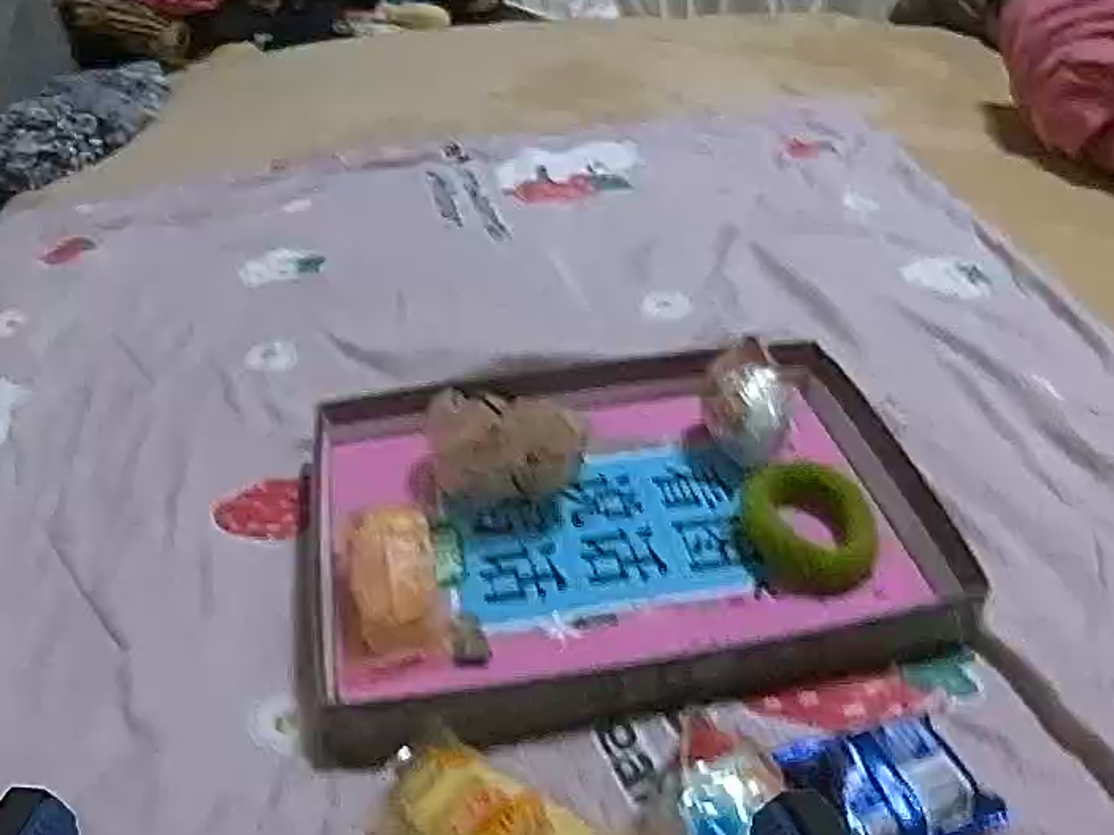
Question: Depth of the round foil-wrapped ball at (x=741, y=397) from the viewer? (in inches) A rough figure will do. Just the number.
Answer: 20

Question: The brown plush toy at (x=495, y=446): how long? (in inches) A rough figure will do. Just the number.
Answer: 3

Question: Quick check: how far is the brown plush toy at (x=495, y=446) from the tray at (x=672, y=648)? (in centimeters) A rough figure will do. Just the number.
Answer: 13

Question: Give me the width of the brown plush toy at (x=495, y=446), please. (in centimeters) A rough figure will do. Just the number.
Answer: 5

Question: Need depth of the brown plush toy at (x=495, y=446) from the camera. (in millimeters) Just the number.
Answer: 489

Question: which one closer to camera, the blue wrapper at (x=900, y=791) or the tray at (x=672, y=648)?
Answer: blue wrapper

